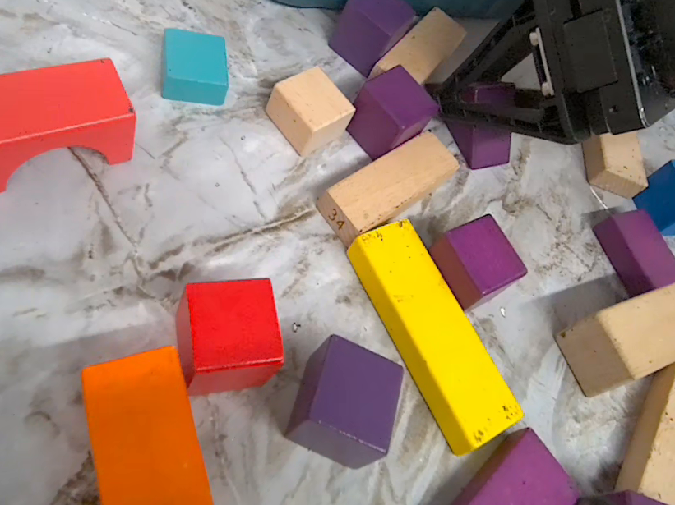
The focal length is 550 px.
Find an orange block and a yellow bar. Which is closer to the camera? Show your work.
Orange block: at (156, 502), depth ≈ 15.2 cm
Yellow bar: at (447, 358), depth ≈ 21.6 cm
Compare the depths: 15.2 < 21.6
Closer to the camera: orange block
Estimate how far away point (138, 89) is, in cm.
24.8
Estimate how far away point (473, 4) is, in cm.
32.5
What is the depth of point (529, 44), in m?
0.253
